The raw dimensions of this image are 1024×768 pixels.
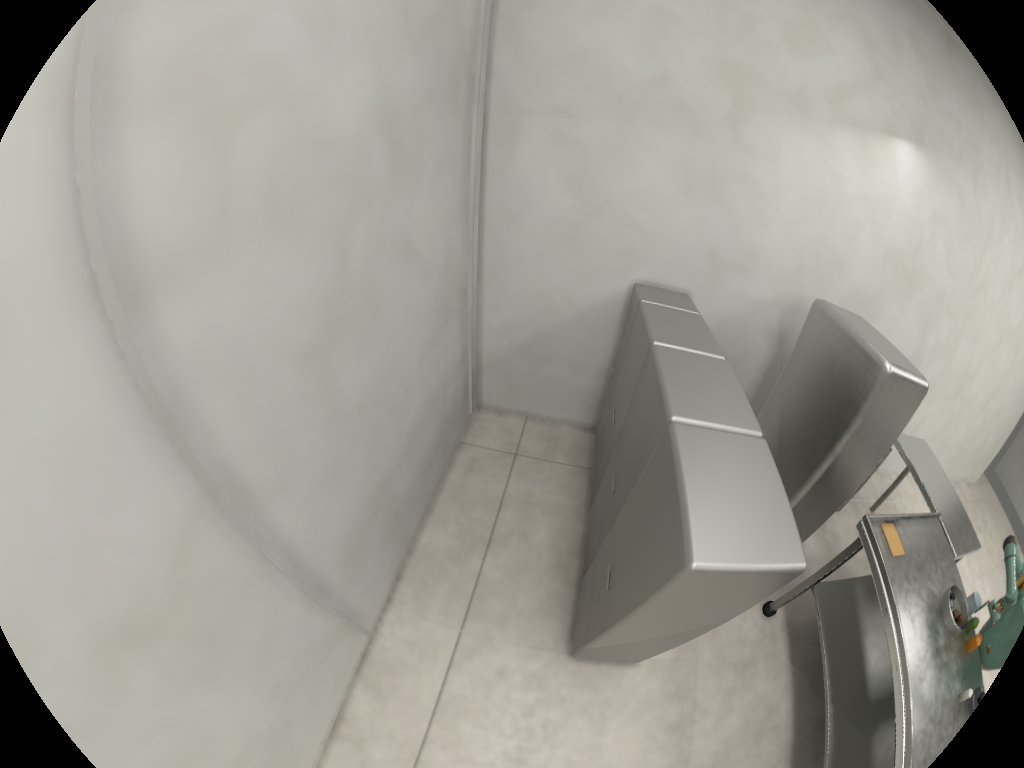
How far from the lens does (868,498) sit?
1794 millimetres

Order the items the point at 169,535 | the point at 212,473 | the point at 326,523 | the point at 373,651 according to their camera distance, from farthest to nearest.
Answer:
the point at 373,651, the point at 326,523, the point at 212,473, the point at 169,535

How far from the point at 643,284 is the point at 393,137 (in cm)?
149.3

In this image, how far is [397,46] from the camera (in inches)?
24.59

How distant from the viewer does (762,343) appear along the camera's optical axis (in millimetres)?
1780

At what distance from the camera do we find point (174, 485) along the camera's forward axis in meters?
0.38

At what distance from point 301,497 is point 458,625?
1.06m

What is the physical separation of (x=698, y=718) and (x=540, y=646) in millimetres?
914

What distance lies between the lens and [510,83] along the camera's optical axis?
1.29 m

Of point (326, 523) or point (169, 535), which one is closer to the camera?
point (169, 535)

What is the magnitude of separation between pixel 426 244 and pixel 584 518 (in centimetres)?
166.7

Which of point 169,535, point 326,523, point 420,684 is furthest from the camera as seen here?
point 420,684

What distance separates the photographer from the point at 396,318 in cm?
115.8

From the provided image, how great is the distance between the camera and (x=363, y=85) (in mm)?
594

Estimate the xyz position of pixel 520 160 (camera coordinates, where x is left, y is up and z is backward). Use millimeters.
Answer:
(-45, 1186, -1544)

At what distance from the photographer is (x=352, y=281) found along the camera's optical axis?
856 mm

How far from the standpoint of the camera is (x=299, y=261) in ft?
2.08

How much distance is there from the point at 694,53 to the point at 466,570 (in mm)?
2933

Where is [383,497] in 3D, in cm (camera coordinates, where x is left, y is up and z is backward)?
(52.5, -46.4, -127.6)

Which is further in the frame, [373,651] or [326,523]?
[373,651]

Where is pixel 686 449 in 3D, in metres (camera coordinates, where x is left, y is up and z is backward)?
(-0.446, -0.167, -0.784)

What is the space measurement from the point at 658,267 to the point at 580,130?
0.86m

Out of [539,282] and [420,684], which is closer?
[420,684]
